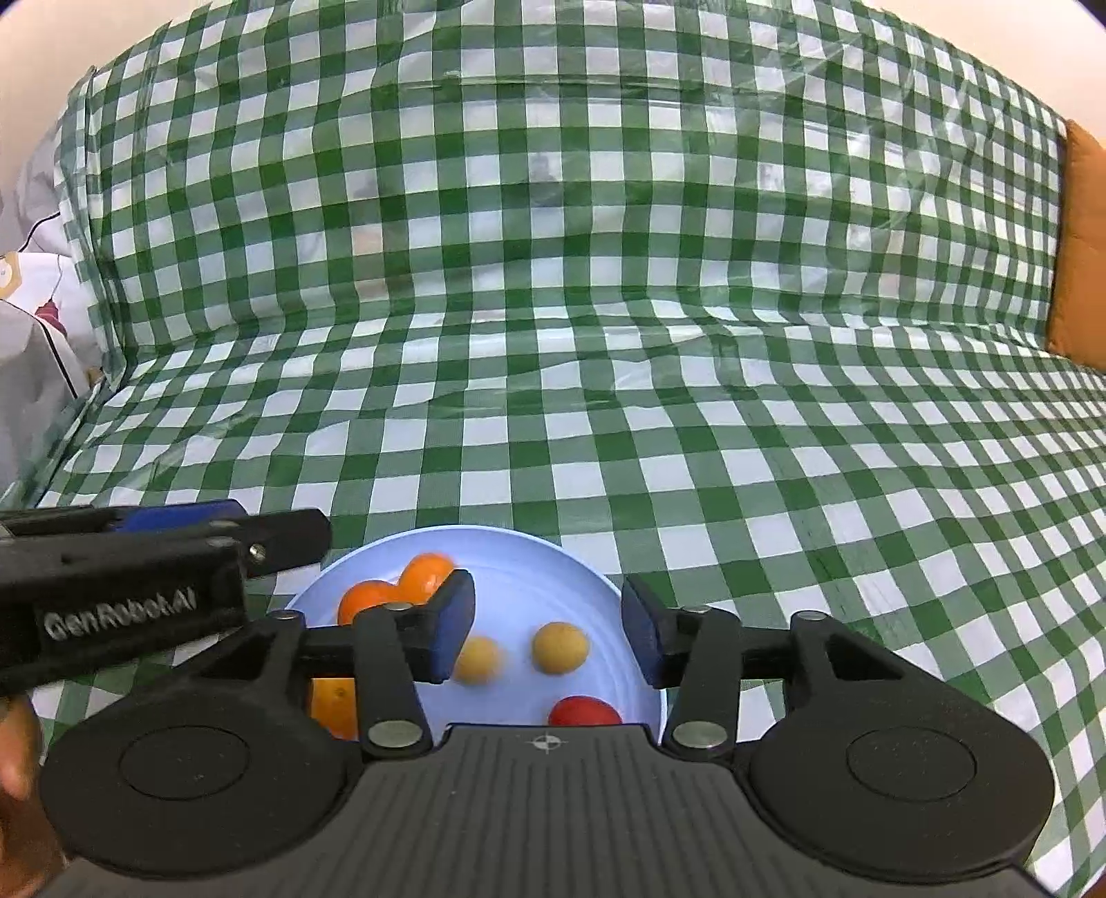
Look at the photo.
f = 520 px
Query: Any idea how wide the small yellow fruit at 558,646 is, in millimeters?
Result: I'd put it at 29 millimeters.
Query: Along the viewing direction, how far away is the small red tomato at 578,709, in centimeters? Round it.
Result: I'd estimate 21 centimeters.
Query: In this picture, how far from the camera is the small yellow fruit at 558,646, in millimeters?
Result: 242 millimeters from the camera.
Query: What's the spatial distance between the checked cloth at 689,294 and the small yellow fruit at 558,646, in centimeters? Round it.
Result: Roughly 44 centimeters.
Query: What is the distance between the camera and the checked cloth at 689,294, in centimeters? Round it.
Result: Estimated at 54 centimeters.
